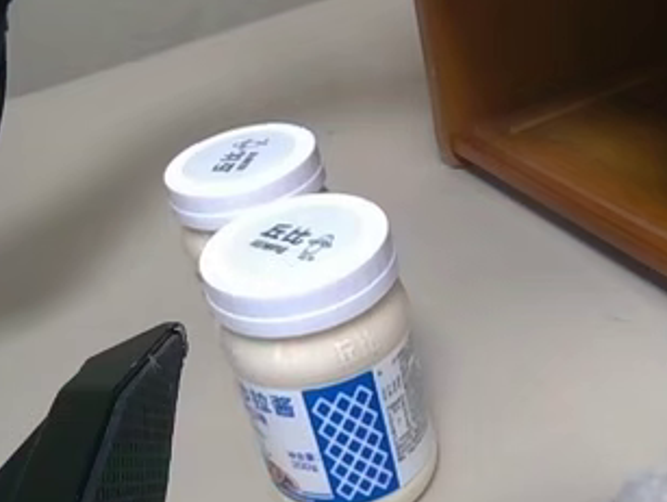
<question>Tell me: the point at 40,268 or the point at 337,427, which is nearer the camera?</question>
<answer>The point at 337,427.</answer>
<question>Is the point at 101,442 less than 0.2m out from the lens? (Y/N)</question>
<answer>Y.</answer>
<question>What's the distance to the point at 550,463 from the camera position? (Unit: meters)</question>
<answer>About 0.282m.</answer>
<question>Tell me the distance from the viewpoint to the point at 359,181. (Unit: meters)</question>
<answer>About 0.481m.</answer>
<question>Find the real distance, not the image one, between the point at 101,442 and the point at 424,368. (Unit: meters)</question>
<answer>About 0.264m.</answer>
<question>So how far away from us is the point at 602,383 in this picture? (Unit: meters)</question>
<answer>About 0.307m.</answer>
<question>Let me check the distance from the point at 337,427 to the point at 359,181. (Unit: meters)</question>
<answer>About 0.249m.</answer>
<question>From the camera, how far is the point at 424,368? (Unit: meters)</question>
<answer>About 0.335m.</answer>
